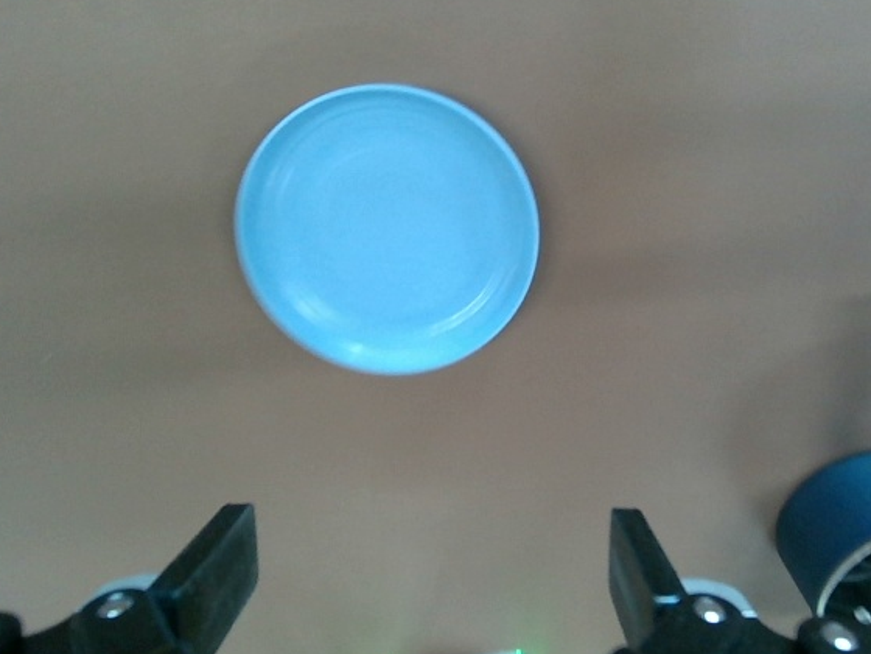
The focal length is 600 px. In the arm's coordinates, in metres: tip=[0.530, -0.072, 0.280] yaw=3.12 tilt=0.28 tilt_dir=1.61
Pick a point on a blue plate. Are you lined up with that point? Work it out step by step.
Blue plate: at (389, 226)
Going straight down, the gripper lands at: (451, 238)
Error right in the image ≈ -0.042 m
Error up in the image ≈ 0.008 m
Image right, in the arm's axes = (cos(yaw), sin(yaw)) = (cos(3.12), sin(3.12)) = (-1.000, 0.022)
Image up, in the arm's axes = (-sin(yaw), cos(yaw)) = (-0.022, -1.000)
Move = error right * image right + error up * image up = -0.042 * (-1.000, 0.022) + 0.008 * (-0.022, -1.000) = (0.042, -0.009) m
Goal = tip + move = (0.530, -0.072) + (0.042, -0.009) = (0.572, -0.081) m
Distance to move = sqrt(0.042^2 + (-0.009)^2) = 0.043 m
Lined up (within 0.02 m)? 0.043 >= 0.02, so no
